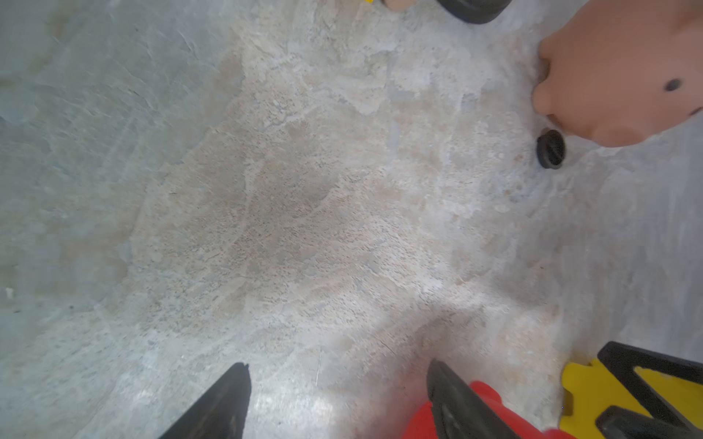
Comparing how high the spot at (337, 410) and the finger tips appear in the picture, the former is lower.
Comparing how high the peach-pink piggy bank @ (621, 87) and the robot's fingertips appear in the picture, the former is higher.
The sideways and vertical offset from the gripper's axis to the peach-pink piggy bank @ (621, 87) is 197 mm right and 94 mm up.
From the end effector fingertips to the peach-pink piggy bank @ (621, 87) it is 256 mm.
